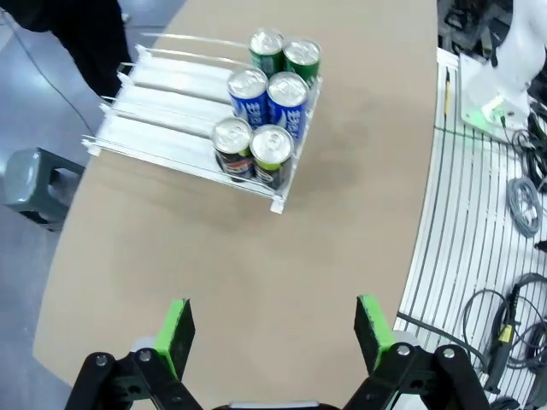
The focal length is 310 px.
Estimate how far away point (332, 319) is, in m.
0.443
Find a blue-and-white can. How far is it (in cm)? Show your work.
Pixel: (287, 89)
Endpoints: (268, 104), (305, 109)
Span in pixels = √((305 - 268)² + (109 - 104)²) = 37 px
Physical span ≈ 4.8 cm
Distance = focal length × physical span / span in pixels = 310 × 4.8 / 37 = 40.2 cm
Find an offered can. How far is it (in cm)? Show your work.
Pixel: (248, 83)
Endpoints: (232, 98), (267, 98)
Span in pixels = 267 - 232 = 35 px
Physical span ≈ 4.6 cm
Distance = focal length × physical span / span in pixels = 310 × 4.6 / 35 = 40.7 cm
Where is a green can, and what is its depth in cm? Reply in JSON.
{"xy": [267, 42], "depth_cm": 39.4}
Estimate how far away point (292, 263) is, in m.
0.465
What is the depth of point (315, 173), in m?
0.498
